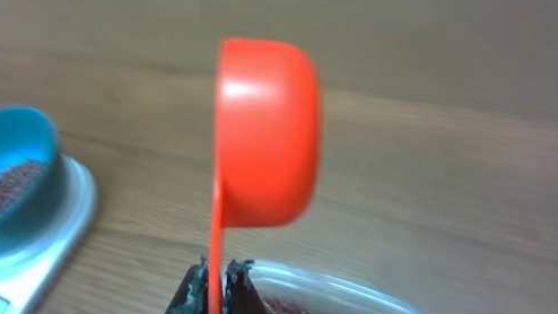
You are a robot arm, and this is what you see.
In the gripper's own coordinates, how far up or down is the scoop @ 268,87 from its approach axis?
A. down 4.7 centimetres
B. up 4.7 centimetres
B

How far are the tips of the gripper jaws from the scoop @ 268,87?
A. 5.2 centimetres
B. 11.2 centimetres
A

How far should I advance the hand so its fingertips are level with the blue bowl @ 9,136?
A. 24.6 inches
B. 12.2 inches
B

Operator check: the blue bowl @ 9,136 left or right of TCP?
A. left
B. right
A

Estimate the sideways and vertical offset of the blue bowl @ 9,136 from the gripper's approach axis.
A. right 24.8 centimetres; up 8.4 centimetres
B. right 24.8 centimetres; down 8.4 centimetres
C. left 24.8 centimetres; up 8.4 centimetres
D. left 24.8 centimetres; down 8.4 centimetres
D

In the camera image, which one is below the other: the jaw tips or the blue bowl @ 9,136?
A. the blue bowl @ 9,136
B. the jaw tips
B

